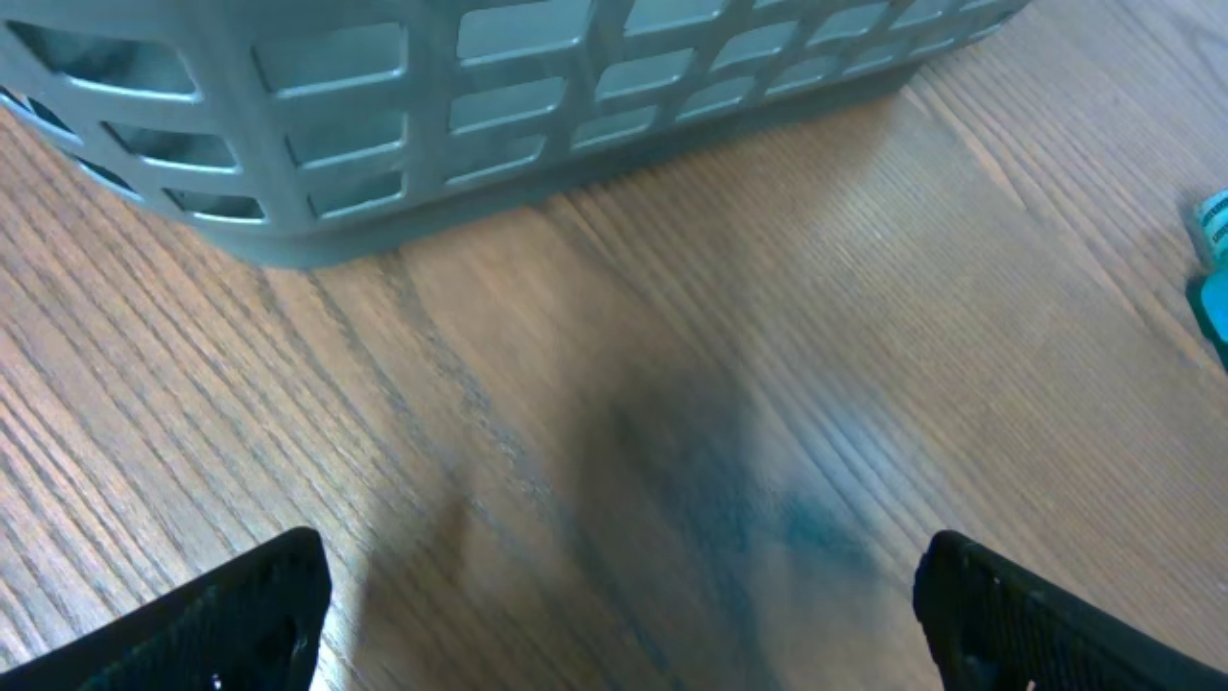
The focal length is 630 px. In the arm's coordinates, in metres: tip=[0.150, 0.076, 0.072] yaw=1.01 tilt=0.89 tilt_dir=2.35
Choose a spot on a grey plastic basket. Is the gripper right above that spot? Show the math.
Grey plastic basket: at (317, 125)
Where the gripper would land: (528, 584)
Gap right in the picture ≈ -0.058 m
Gap up in the picture ≈ 0.079 m
Picture right, in the arm's axes = (cos(yaw), sin(yaw)) = (cos(1.01), sin(1.01)) = (0.532, 0.847)
Picture up, in the arm's axes = (-sin(yaw), cos(yaw)) = (-0.847, 0.532)
Move = gap right * picture right + gap up * picture up = -0.058 * (0.532, 0.847) + 0.079 * (-0.847, 0.532) = (-0.098, -0.007) m
Goal = tip + move = (0.150, 0.076) + (-0.098, -0.007) = (0.052, 0.069) m
Distance to move = sqrt((-0.098)^2 + (-0.007)^2) = 0.098 m
Lined up (within 0.02 m)? 0.098 >= 0.02, so no
